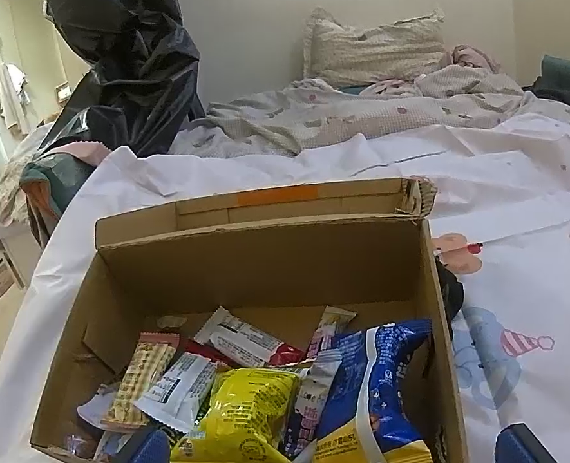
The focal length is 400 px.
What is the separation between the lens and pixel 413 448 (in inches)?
6.94

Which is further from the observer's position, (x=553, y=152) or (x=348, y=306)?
(x=553, y=152)

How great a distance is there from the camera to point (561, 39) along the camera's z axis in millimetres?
1209

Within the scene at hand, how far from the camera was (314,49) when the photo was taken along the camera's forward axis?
4.927 ft

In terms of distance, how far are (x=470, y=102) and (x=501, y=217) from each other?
64.1cm

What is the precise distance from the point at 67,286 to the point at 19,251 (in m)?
0.554

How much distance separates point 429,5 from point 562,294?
1602 mm

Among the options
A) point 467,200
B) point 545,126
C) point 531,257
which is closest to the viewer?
point 531,257

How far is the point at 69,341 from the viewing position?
27.3cm

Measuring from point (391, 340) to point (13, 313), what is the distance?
6.727 ft

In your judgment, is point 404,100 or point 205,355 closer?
point 205,355

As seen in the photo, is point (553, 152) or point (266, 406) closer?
point (266, 406)

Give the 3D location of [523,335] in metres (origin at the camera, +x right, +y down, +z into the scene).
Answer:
(0.218, 0.087, 0.307)

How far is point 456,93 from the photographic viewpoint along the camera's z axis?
1083 millimetres

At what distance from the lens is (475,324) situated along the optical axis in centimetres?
34.3

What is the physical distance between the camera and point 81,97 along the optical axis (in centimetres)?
91.1

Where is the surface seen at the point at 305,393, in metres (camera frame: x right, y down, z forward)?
(0.012, 0.104, 0.241)

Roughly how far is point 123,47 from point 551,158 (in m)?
1.115

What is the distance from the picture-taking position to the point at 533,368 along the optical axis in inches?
10.68

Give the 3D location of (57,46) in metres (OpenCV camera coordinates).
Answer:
(-2.250, -1.936, 3.143)

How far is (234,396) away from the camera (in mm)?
224

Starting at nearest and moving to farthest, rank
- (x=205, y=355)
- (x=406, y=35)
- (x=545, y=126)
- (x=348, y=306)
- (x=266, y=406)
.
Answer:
(x=266, y=406), (x=205, y=355), (x=348, y=306), (x=545, y=126), (x=406, y=35)

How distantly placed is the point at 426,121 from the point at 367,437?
0.855 metres
